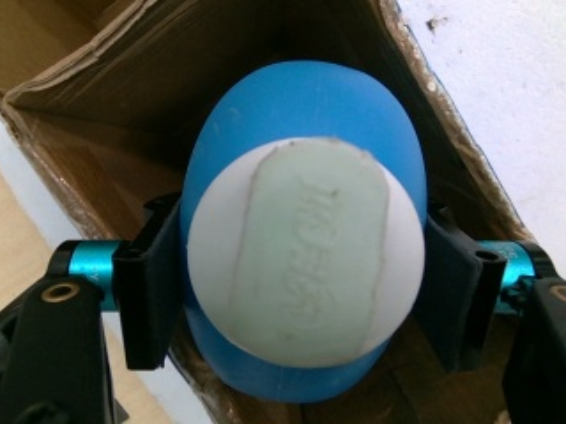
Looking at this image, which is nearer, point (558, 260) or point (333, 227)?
point (333, 227)

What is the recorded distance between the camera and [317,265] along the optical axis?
2.64 inches

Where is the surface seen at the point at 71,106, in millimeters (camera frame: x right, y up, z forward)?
(-66, 33, 116)

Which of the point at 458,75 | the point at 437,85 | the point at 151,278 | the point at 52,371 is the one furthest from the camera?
the point at 458,75

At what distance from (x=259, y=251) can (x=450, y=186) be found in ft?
0.193

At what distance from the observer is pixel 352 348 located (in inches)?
2.78

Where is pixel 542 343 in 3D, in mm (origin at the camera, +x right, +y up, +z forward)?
(43, -22, 66)

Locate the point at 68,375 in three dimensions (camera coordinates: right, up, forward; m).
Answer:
(-0.030, -0.023, 0.052)

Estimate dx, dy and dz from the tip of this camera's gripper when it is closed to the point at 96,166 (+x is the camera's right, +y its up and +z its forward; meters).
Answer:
(-0.063, 0.022, 0.007)

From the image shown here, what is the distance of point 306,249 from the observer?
0.067m

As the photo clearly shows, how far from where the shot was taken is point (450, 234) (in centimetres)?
8.5

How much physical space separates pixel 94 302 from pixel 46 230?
0.817ft

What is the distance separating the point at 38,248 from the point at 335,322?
29.3cm

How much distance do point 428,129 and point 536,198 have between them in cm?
20.2

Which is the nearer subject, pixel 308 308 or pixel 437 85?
pixel 308 308

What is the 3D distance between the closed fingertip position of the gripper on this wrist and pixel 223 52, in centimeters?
10.3

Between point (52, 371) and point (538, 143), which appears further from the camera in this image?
point (538, 143)

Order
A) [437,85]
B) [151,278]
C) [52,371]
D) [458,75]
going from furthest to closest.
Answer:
1. [458,75]
2. [437,85]
3. [151,278]
4. [52,371]

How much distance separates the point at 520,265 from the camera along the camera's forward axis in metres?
0.081

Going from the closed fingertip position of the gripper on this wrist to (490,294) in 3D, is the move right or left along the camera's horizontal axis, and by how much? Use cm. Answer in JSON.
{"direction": "right", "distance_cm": 3.8}

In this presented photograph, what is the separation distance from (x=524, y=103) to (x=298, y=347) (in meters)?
0.259

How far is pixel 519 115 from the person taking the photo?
0.258 metres

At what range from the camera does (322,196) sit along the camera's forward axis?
65 millimetres

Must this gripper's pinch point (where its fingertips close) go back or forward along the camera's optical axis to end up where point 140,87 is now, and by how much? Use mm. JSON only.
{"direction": "forward", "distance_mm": 27}

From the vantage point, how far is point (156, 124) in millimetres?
206

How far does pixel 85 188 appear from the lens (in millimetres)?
106

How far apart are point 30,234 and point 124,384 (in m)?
0.140
